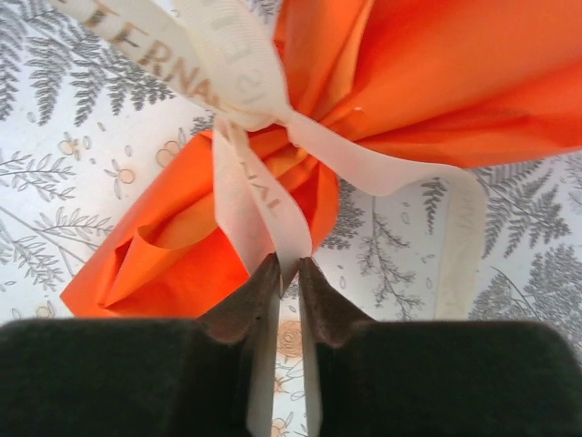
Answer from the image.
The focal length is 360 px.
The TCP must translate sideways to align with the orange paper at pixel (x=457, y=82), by 8 centimeters to the right.
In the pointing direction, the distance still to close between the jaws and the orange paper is 7 centimeters.
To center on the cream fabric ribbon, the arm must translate left.
